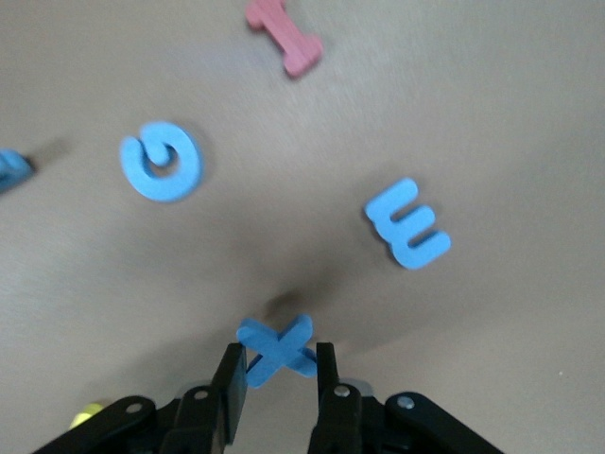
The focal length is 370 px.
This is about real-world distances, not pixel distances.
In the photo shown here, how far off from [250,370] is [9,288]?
0.382 ft

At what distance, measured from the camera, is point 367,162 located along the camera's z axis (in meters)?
0.16

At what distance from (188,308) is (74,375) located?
6.6 cm

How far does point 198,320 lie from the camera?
0.17 meters

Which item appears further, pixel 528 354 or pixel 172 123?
pixel 528 354

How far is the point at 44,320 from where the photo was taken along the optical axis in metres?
0.17

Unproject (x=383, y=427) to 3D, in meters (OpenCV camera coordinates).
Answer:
(0.023, 0.058, 0.106)

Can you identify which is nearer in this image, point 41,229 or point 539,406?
point 41,229

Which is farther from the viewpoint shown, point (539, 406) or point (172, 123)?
point (539, 406)

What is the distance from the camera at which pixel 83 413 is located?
170 mm

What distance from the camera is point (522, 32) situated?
5.78 inches

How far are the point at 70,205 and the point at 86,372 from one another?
0.264 feet

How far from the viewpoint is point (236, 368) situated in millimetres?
139

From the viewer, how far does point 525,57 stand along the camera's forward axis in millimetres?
149

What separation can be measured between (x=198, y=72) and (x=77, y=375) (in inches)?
5.98

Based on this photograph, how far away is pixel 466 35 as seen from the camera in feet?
0.48

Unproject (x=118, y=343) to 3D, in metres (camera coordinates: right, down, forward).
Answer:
(-0.088, 0.054, 0.171)
